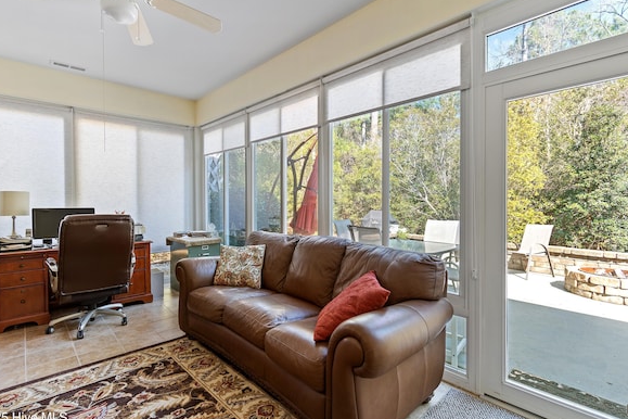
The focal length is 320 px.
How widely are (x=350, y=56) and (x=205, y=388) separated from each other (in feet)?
9.29

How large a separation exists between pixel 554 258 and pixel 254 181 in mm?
3365

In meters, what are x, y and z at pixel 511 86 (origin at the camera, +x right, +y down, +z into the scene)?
(1.23, -0.76, 1.94)

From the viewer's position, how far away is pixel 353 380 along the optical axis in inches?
56.0

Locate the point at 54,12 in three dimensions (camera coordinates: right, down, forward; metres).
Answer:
(-2.26, -1.72, 2.74)

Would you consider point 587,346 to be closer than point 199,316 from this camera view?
Yes

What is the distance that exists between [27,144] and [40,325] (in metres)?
2.18

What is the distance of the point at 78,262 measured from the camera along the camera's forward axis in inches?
111

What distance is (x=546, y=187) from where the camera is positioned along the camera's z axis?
1.90m

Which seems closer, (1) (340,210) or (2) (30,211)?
(1) (340,210)

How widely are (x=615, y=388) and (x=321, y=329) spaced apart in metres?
1.57

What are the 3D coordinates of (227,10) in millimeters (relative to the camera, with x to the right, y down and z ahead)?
(-750, -1722, 2716)

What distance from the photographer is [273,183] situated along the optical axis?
399cm

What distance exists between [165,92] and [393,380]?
499cm

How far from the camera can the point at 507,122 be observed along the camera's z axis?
6.48 feet

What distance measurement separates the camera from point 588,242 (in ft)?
5.74

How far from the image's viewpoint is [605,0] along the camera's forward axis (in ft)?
5.39

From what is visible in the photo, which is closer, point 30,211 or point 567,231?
point 567,231

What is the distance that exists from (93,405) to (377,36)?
327 cm

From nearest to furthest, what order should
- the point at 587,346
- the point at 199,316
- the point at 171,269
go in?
the point at 587,346, the point at 199,316, the point at 171,269

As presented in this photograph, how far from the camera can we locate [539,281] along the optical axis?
1.91 metres

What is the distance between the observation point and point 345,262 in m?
2.43

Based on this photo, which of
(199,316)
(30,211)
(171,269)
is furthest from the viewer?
(171,269)
